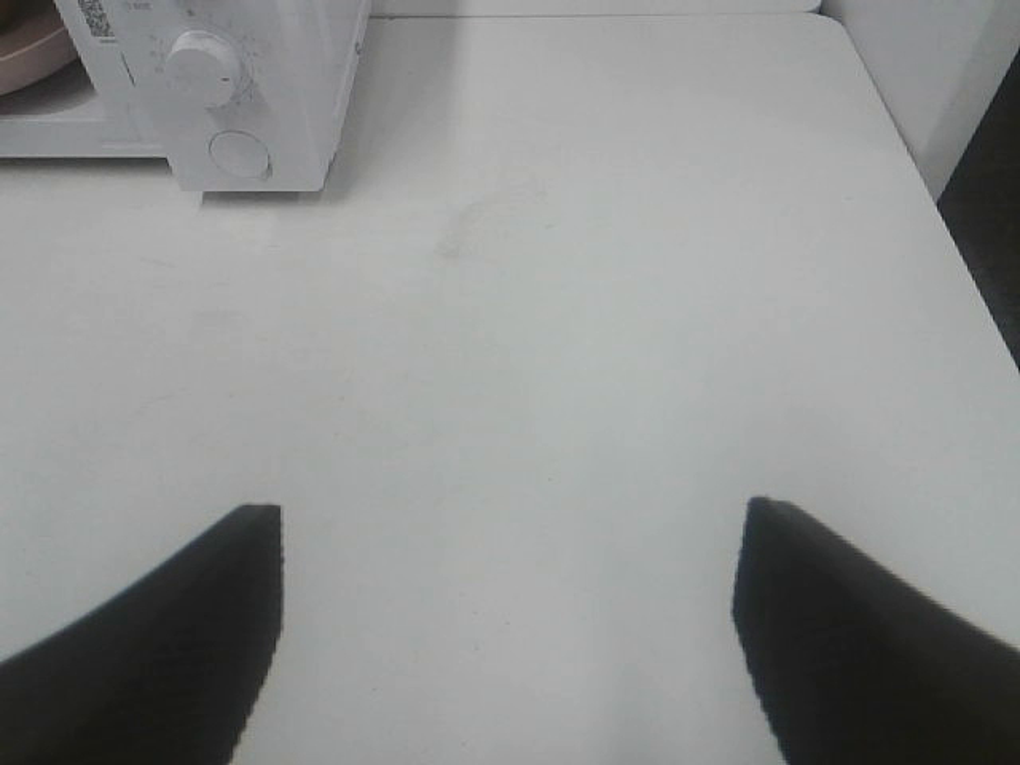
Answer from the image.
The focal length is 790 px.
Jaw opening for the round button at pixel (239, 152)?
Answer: 3.3 centimetres.
